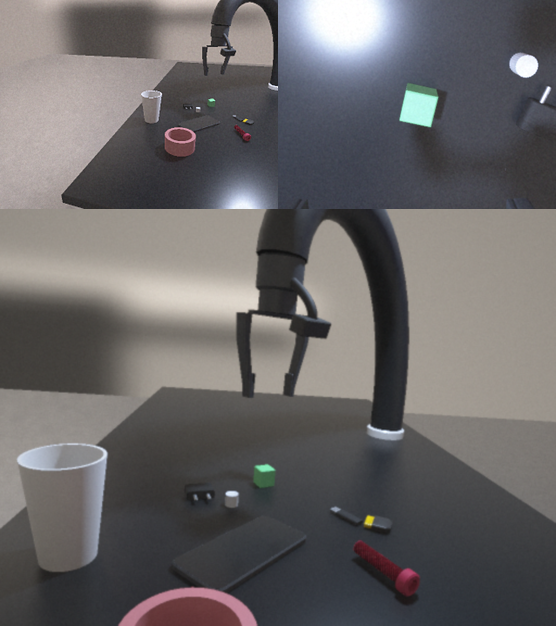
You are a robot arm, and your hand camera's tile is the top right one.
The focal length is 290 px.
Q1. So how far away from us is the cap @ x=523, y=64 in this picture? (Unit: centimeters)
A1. 22.5 centimeters

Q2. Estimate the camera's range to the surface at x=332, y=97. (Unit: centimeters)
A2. 25.2 centimeters

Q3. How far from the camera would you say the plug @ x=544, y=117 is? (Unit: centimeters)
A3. 24.0 centimeters

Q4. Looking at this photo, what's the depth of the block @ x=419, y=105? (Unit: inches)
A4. 8.8 inches

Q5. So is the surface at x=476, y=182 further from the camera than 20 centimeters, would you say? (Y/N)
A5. Y

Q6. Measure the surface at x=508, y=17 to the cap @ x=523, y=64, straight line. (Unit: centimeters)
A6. 4.2 centimeters

